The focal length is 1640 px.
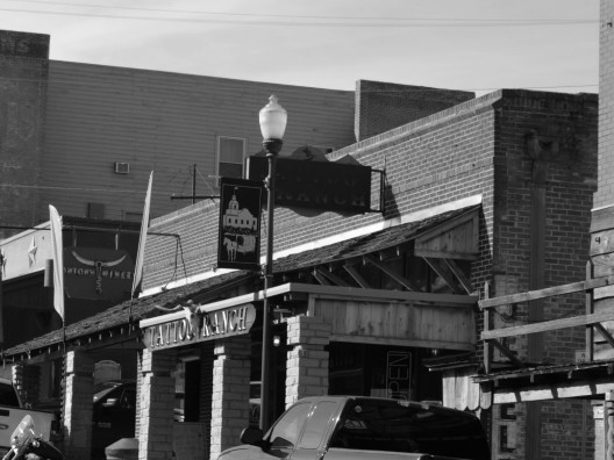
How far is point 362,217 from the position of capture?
25566 mm

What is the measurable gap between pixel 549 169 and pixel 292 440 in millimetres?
7769

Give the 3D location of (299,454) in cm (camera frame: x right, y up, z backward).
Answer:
(-7, -217, -1581)

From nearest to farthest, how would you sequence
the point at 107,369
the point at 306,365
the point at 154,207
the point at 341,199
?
the point at 306,365
the point at 341,199
the point at 107,369
the point at 154,207

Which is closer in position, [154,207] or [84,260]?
[84,260]

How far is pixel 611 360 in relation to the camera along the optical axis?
51.8ft

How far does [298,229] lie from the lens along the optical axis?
1097 inches

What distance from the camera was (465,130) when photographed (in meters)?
23.1

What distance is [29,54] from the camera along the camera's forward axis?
182 ft

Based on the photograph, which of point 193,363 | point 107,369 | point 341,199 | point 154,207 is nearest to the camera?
point 341,199

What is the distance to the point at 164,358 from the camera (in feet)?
85.0

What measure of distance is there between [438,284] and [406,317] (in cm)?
212

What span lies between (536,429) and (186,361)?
508 inches

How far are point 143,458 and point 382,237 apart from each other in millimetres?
5271

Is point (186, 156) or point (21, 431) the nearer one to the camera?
point (21, 431)

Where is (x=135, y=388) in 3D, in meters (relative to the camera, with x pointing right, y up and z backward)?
(-3.48, -3.22, -33.15)

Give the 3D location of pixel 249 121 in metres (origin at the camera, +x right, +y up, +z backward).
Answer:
(-2.00, 3.77, -56.63)

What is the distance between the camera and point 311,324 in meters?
20.9

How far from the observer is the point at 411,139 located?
2444 centimetres

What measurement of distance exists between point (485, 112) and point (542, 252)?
209cm

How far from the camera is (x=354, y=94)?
188 ft

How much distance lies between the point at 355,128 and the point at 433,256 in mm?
34471
